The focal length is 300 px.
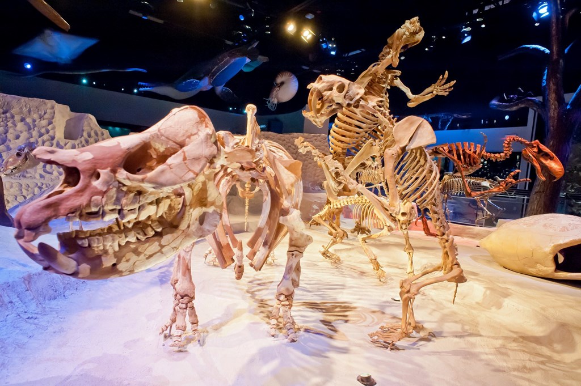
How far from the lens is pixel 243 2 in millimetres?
5258

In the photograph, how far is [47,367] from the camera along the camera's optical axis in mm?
2053

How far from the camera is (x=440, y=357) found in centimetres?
262

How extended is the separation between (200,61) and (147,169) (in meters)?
4.69

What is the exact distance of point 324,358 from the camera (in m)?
2.47

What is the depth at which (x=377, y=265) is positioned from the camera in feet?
14.5

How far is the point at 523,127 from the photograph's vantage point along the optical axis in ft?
21.1

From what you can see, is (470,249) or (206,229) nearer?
(206,229)

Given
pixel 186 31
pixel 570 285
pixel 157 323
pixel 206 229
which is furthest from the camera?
pixel 186 31

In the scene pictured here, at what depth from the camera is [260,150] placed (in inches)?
90.0

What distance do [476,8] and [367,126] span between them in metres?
4.26

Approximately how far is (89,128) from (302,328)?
17.2ft

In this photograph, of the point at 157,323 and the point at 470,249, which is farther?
the point at 470,249

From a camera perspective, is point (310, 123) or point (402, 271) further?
point (310, 123)

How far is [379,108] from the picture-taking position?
9.99 ft

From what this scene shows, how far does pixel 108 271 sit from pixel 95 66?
463cm

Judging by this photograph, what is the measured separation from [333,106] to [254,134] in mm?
1018

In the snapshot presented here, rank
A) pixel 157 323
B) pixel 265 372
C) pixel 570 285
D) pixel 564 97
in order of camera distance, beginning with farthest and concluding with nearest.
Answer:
pixel 564 97
pixel 570 285
pixel 157 323
pixel 265 372

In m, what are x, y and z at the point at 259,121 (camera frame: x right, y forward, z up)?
(-0.72, 6.80, 1.64)

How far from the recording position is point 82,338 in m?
2.43

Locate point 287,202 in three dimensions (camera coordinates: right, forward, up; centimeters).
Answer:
(-3, 247, -8)

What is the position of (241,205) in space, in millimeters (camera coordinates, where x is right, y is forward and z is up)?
(-1261, 7695, -324)

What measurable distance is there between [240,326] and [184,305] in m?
0.67
